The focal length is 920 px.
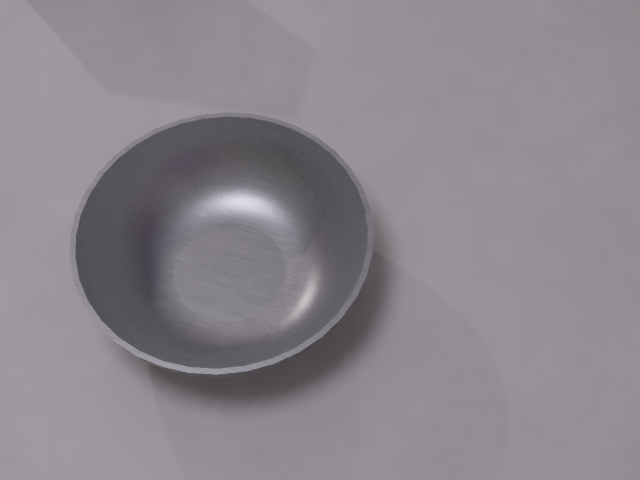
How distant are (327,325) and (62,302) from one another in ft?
0.527

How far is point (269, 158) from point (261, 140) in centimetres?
1.2

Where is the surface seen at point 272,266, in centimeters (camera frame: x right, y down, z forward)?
(-2.7, 1.5, 52.3)

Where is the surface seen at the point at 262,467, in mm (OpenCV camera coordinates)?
(-29, 116, 469)

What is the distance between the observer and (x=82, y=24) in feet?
2.044

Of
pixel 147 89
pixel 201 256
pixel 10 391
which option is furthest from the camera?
pixel 147 89

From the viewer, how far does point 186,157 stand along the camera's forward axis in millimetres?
535

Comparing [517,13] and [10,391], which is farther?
[517,13]

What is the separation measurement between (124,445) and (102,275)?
9.2 centimetres

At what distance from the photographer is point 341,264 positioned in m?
0.506

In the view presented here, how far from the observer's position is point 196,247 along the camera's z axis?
0.530m

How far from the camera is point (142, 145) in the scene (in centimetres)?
51.7

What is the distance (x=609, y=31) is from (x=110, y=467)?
16.68 inches

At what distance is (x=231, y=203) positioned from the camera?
21.38 inches

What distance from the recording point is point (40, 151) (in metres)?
0.570

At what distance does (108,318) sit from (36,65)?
216 millimetres

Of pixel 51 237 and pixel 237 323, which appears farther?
pixel 51 237

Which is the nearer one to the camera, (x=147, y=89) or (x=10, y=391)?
(x=10, y=391)

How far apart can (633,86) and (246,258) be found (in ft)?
0.910

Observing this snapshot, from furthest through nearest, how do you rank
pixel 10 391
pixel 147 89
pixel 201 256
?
pixel 147 89
pixel 201 256
pixel 10 391

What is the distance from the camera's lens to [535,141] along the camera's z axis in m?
0.572

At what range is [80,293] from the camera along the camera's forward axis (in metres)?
0.467

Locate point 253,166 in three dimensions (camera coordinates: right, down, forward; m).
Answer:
(-0.039, -0.043, 0.540)
